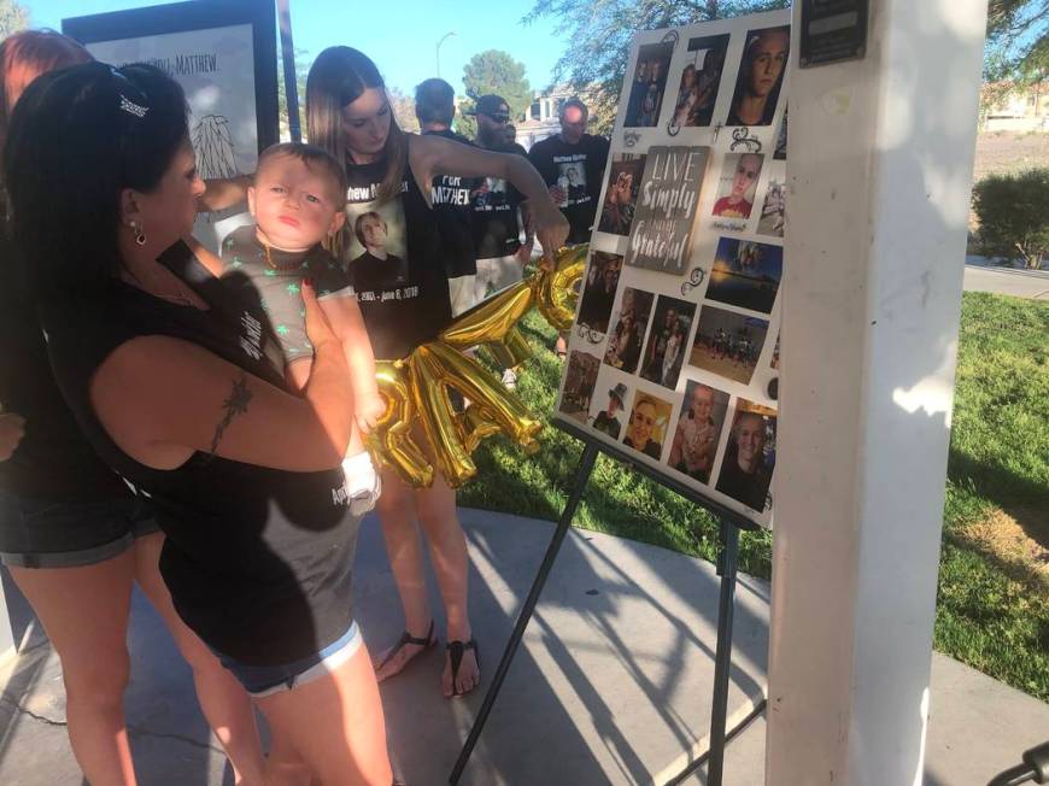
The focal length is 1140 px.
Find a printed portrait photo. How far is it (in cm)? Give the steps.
Location: (749, 456)
Endpoints: (744, 504), (755, 404)
Size in pixels = √((755 − 744)² + (504 − 404)²) = 101 px
True size ≈ 16.8 cm
Distance = focal length × true size ÷ size in pixels = 1140 × 16.8 ÷ 101 = 189.6 cm
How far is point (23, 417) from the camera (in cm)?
206.5
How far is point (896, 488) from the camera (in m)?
1.564
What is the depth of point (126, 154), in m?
1.673
